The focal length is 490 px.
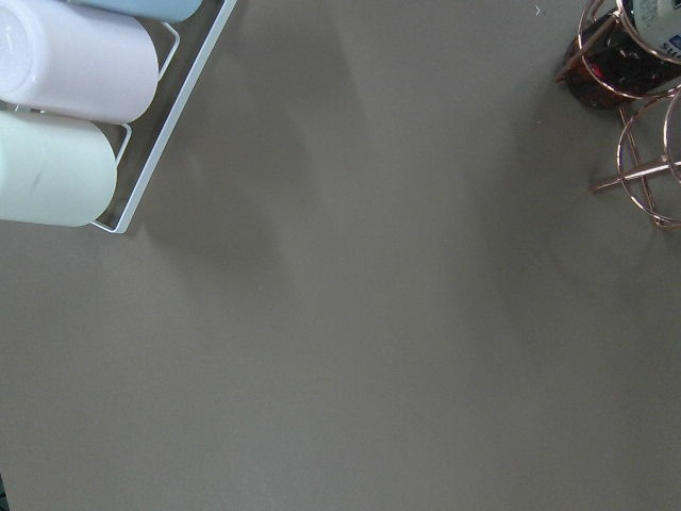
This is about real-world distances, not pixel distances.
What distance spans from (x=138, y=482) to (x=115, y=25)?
0.356m

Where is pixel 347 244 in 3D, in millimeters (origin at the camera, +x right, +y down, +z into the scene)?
(5, -11, 405)

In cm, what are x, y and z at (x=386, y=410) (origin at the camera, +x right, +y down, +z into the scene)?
(3.7, 12.3, 40.0)

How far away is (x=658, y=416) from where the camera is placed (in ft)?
1.246

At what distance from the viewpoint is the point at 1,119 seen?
0.913ft

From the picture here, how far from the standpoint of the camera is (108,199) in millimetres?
340

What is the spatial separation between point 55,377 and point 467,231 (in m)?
0.372

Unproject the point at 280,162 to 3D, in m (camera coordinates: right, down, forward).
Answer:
(-0.051, -0.080, 0.412)

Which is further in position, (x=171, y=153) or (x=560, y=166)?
(x=171, y=153)

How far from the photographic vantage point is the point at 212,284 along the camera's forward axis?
0.416 metres

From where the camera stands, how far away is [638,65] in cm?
30.2

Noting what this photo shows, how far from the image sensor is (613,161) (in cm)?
38.6

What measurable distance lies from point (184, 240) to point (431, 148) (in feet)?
0.719

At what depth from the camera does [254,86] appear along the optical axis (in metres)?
0.415

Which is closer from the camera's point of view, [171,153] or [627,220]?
[627,220]

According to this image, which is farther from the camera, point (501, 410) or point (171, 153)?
point (171, 153)

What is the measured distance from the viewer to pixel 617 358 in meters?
0.384

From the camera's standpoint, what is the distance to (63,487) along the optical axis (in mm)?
426

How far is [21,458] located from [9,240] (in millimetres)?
192

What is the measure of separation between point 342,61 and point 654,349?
1.105ft

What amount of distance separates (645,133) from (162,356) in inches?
16.91
